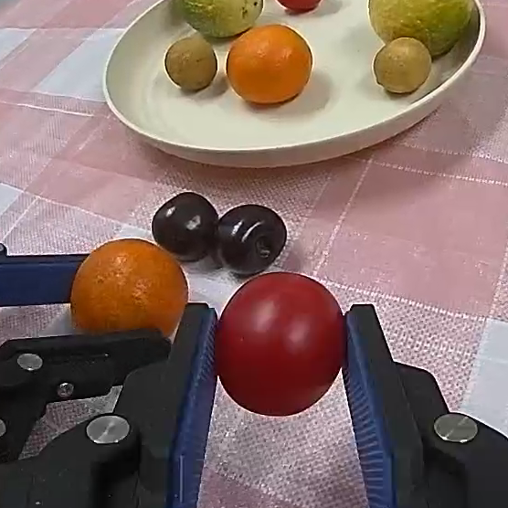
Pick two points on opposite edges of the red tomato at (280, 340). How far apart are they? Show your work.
Physical span ≈ 3.2 cm
Edges: (277, 417), (284, 272)
Span in the image = √((284 − 277)² + (417 − 272)²) = 145 px
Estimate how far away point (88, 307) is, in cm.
18.2
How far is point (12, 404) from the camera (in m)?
0.116
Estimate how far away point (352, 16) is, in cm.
32.7
